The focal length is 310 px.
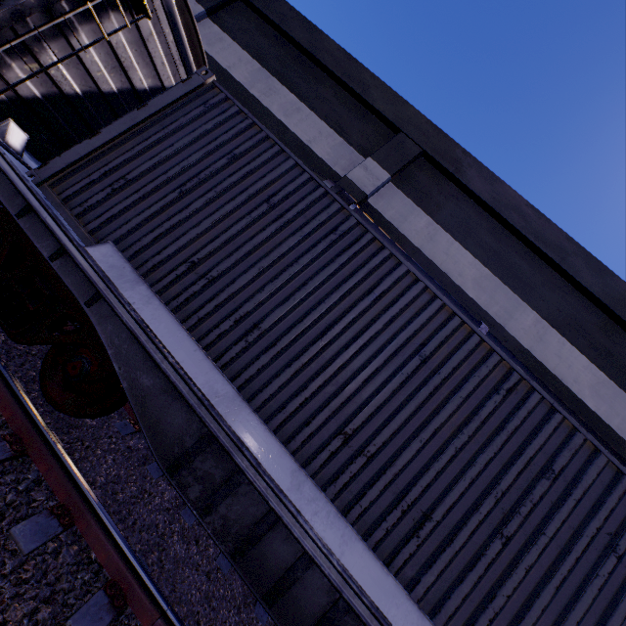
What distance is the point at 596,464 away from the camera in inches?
125

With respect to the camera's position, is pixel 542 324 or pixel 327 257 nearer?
pixel 327 257

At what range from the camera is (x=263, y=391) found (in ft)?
10.6

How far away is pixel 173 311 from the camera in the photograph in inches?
135

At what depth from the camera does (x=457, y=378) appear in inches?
133

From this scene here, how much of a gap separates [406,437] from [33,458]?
3494 millimetres

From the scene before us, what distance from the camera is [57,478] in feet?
9.27

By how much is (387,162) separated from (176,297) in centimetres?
841

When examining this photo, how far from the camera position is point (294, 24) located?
1084 cm

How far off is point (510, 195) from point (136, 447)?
11147mm

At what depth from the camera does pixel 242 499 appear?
2893 mm

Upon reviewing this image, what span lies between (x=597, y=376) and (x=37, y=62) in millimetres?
13226

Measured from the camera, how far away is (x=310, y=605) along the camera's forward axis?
106 inches

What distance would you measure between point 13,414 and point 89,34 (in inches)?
217

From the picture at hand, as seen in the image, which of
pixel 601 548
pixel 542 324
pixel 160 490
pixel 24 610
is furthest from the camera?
pixel 542 324

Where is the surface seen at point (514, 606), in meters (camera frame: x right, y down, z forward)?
(1.83, 2.68, 2.85)

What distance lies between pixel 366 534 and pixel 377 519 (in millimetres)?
161

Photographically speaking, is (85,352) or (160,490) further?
(160,490)

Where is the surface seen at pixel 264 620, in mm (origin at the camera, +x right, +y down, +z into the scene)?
(-618, 3924, 3992)

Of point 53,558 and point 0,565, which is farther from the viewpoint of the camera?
point 53,558

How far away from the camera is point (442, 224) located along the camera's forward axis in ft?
30.5

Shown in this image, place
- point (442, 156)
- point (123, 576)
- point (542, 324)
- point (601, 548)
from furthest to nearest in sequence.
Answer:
point (442, 156) → point (542, 324) → point (601, 548) → point (123, 576)

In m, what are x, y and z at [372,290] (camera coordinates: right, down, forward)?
(0.68, -0.26, 3.58)
